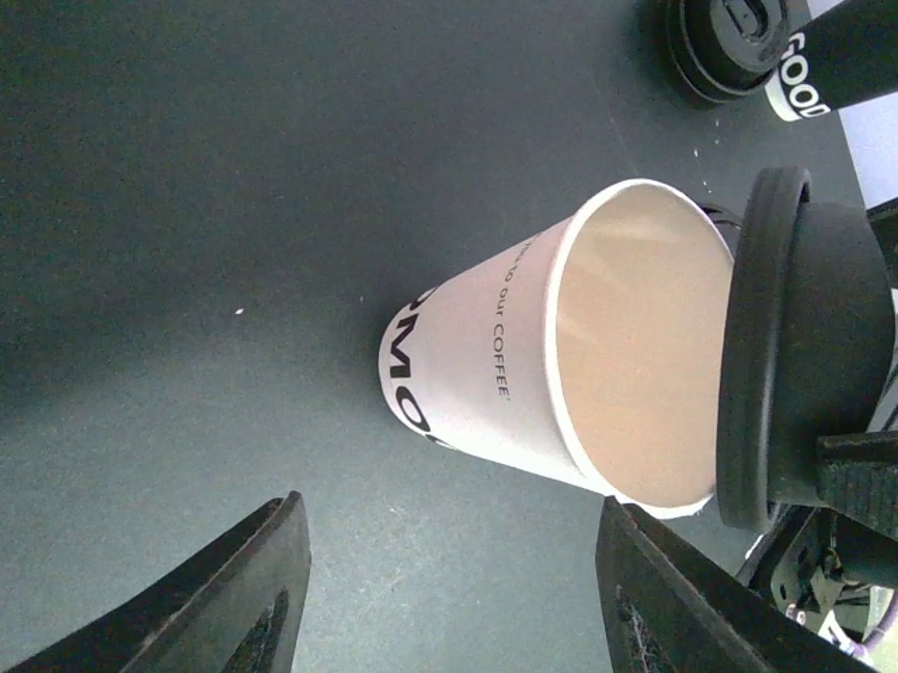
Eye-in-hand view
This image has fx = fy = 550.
If this photo were rotated a full 360 degrees, would the white paper cup end up to the left or right of the black lid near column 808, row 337?

left

If someone looked at this image through the back of the sheet, on which side of the black lid would they see the white paper cup, left or right?

right

